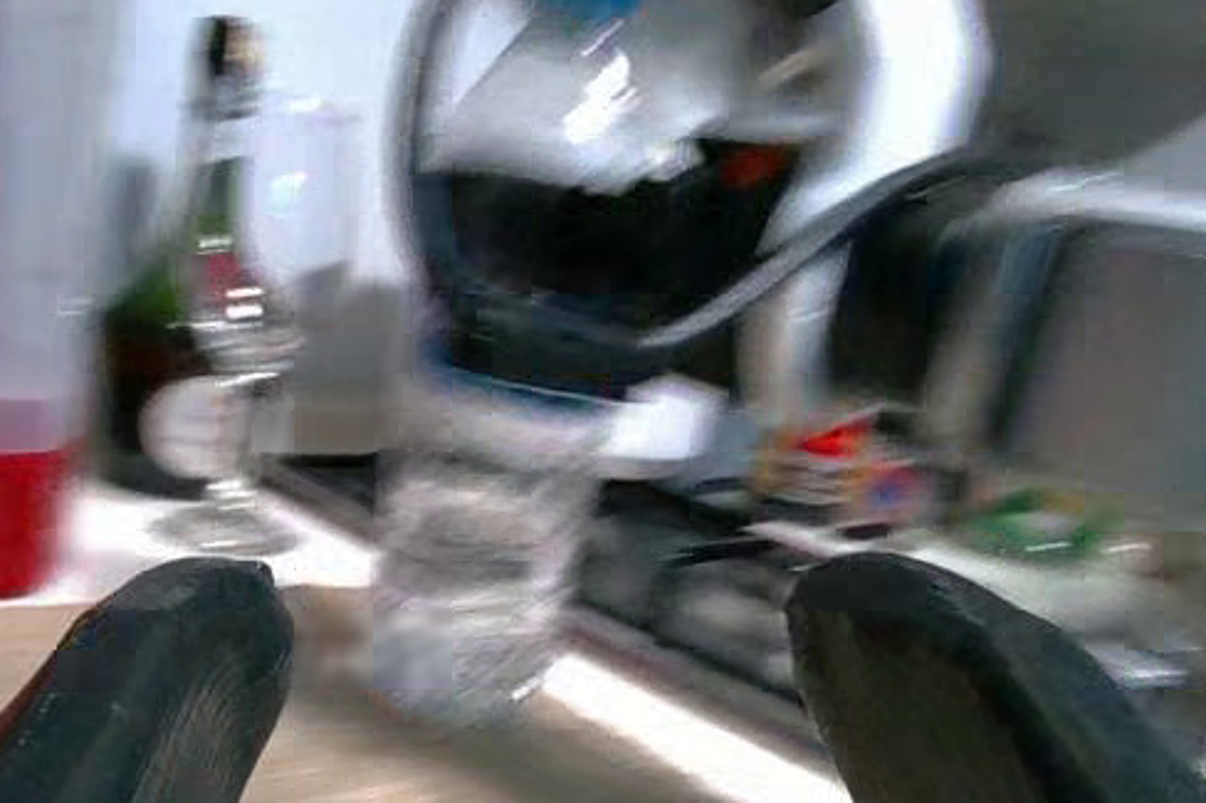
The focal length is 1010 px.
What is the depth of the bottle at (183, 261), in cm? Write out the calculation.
True size ≈ 22.0 cm
Opposite edges: (145, 493), (225, 17)
Apparent size = sqrt((225 - 145)^2 + (493 - 17)^2) = 483 px
Depth = focal length * true size / apparent size = 1010 * 22.0 / 483 = 46.0 cm
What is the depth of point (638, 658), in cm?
36.3
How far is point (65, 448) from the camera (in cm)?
34.5
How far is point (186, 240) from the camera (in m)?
0.454
